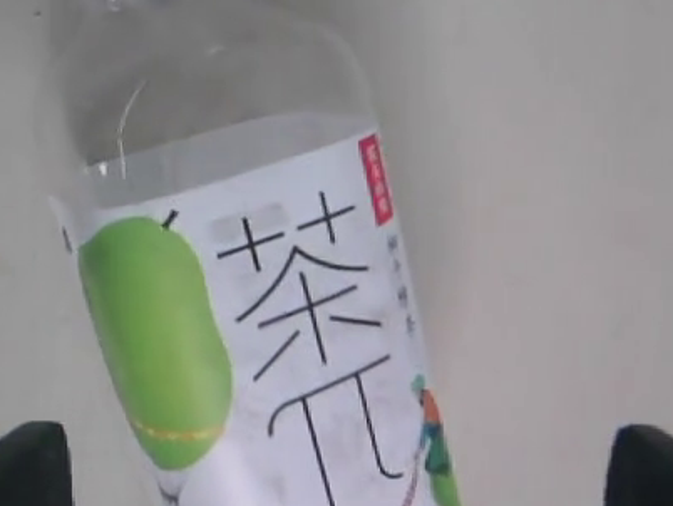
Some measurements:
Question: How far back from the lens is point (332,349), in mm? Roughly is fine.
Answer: 150 millimetres

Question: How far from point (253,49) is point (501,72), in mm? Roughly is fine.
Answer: 108 millimetres

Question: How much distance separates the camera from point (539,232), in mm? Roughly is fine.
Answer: 249 millimetres

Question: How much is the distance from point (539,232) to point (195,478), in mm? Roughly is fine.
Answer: 140 millimetres

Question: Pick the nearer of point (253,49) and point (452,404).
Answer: point (253,49)

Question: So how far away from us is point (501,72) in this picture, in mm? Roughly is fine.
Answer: 234 millimetres

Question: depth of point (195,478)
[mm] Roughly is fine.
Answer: 150 millimetres

